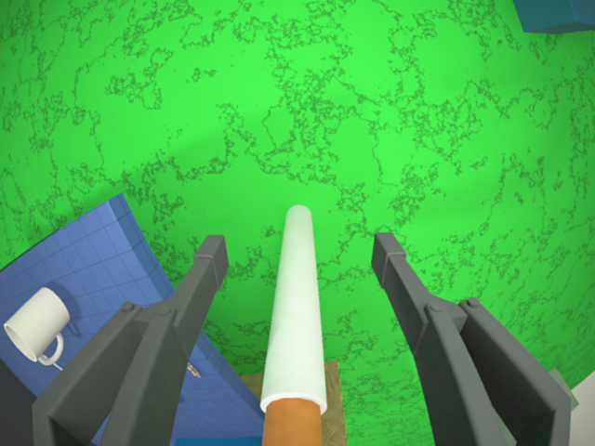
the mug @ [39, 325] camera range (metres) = 0.213
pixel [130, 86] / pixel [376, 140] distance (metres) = 0.903
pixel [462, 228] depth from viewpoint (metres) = 0.947
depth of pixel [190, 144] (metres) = 0.840
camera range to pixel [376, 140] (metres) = 0.829
